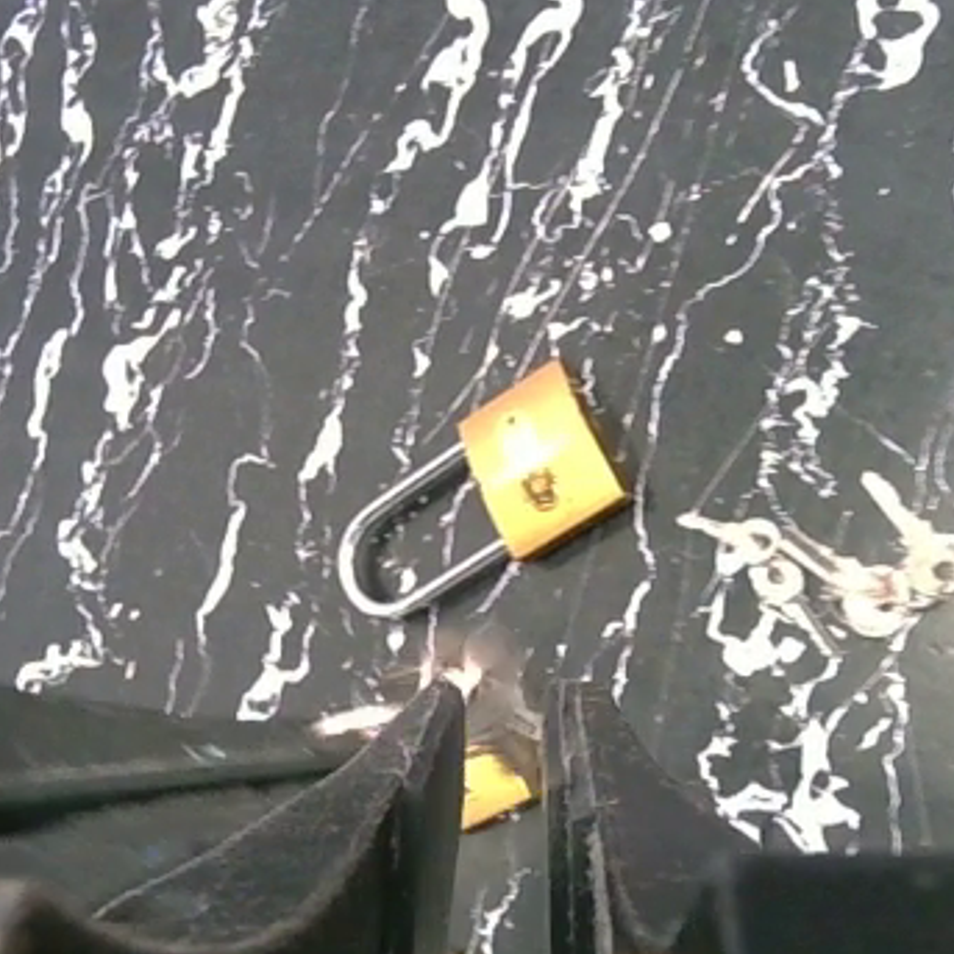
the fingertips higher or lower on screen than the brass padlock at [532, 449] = lower
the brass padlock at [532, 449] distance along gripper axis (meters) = 0.186
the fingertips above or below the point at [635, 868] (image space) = above
